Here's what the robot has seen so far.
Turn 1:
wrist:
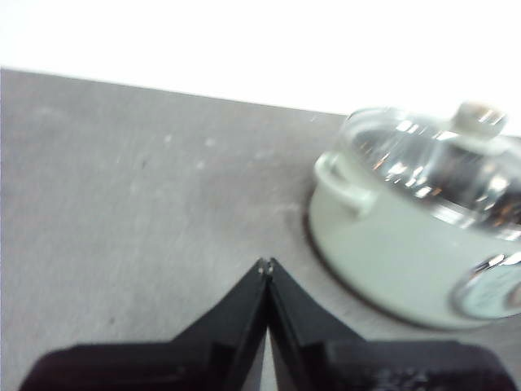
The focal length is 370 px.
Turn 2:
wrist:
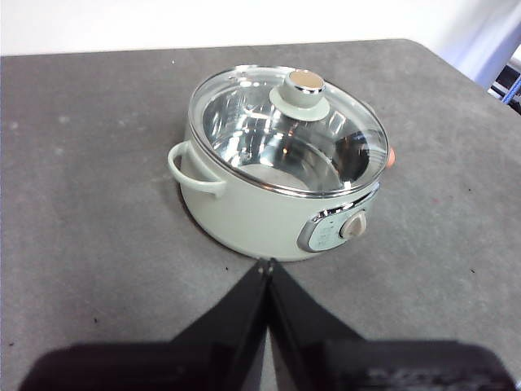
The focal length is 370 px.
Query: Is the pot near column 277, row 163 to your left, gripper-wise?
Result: No.
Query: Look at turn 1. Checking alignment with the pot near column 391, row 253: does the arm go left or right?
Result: Right.
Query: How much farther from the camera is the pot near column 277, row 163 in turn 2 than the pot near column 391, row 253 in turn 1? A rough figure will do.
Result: 0.22 meters.
